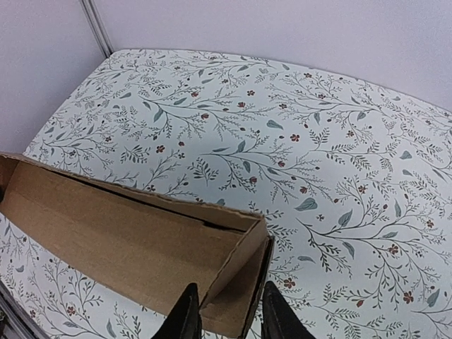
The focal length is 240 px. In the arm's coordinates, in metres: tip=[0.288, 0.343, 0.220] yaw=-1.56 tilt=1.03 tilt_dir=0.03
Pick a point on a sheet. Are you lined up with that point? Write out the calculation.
Sheet: at (341, 157)
Spot straight below the gripper: (238, 305)
Gap right in the image ~ 0.180 m
Gap up in the image ~ 0.211 m
Image right, in the arm's axes = (cos(yaw), sin(yaw)) = (cos(-1.56), sin(-1.56)) = (0.011, -1.000)
Image up, in the arm's axes = (-sin(yaw), cos(yaw)) = (1.000, 0.011)
Move = gap right * image right + gap up * image up = 0.180 * (0.011, -1.000) + 0.211 * (1.000, 0.011) = (0.213, -0.178) m
Target = tip + move = (0.288, 0.343) + (0.213, -0.178) = (0.501, 0.165) m
Distance to move = sqrt(0.213**2 + (-0.178)**2) = 0.278 m
Lined up (within 0.02 m)? 0.278 >= 0.02, so no
